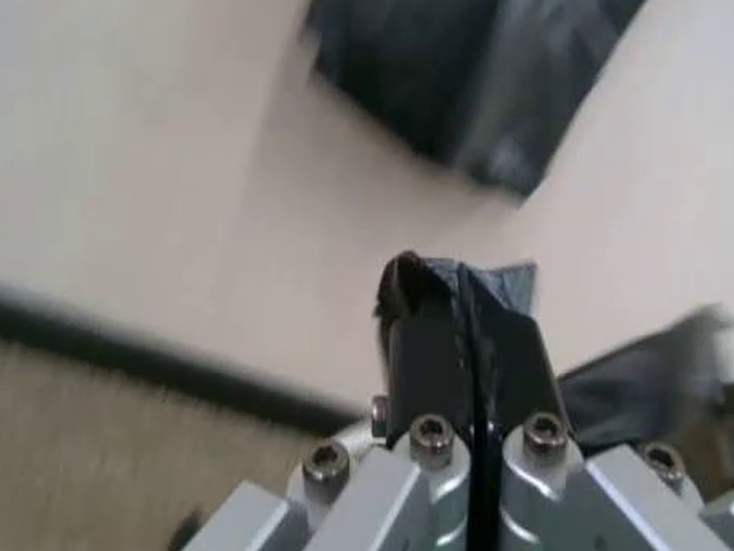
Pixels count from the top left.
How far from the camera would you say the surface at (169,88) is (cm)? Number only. 44.6
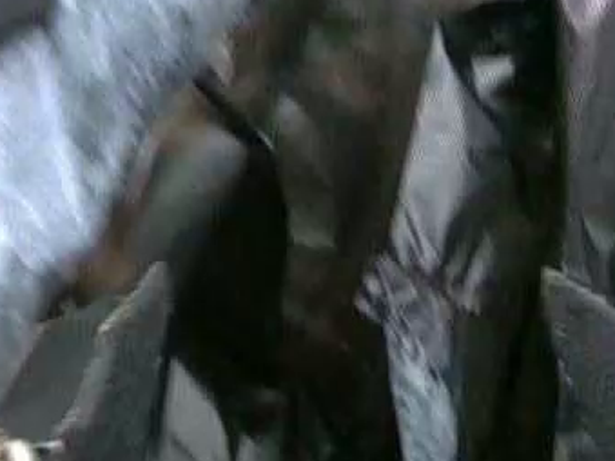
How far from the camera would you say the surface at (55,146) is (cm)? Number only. 13.2
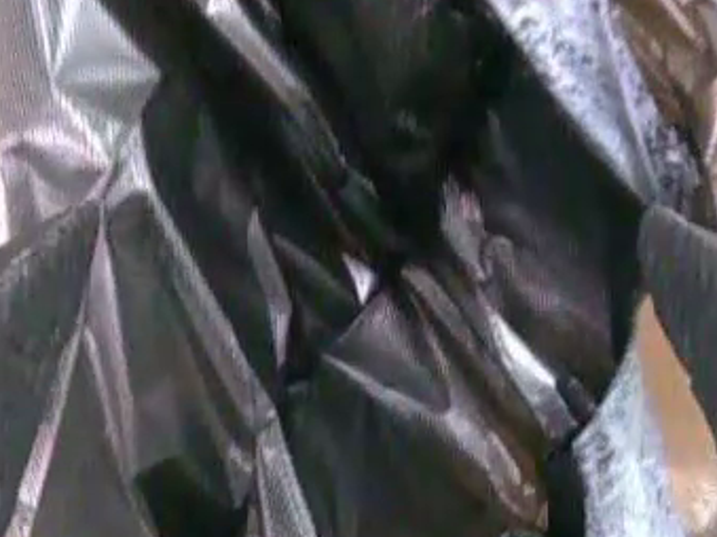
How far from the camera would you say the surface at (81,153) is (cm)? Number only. 10.1
